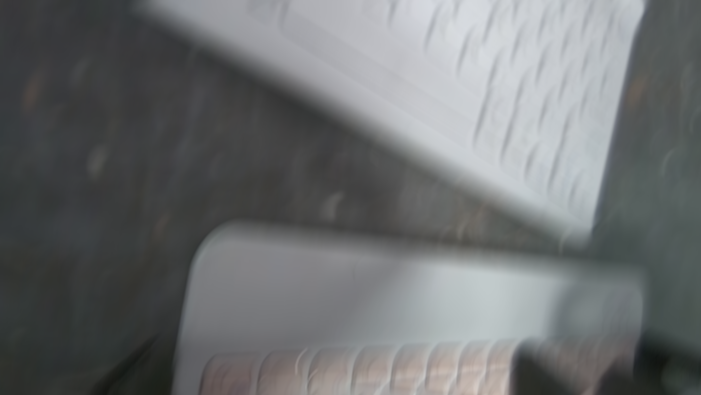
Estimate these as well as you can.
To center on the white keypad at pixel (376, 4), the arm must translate right.
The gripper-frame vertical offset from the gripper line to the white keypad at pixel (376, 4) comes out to 8.1 centimetres up.
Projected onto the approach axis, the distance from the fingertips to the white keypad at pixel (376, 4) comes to 7.5 centimetres.
